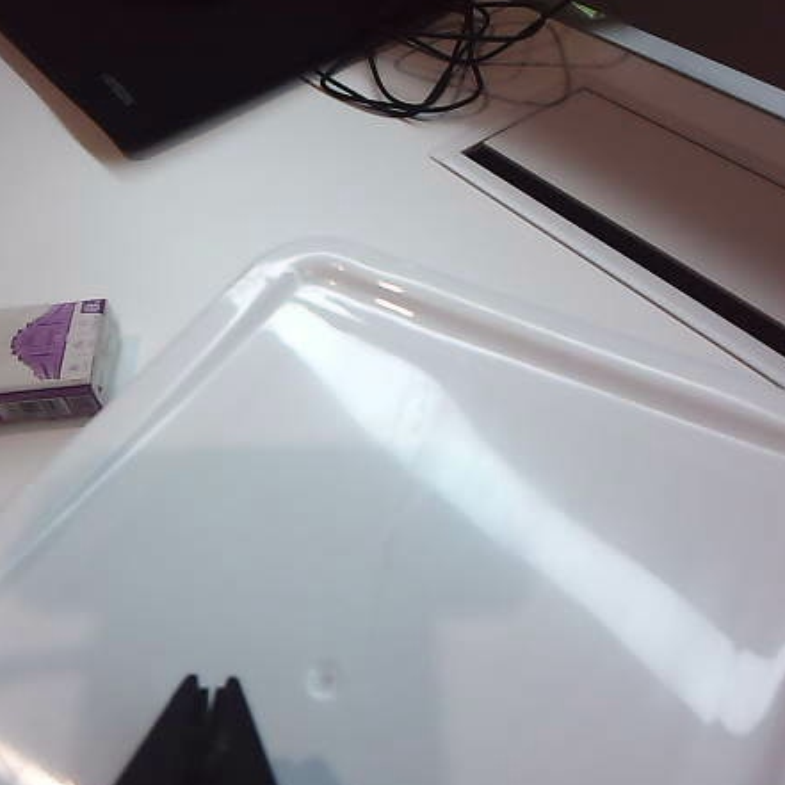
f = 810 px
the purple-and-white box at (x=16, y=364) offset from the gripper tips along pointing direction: 0.246 meters.
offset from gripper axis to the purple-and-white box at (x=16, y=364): 0.116 meters left; 0.092 meters down.
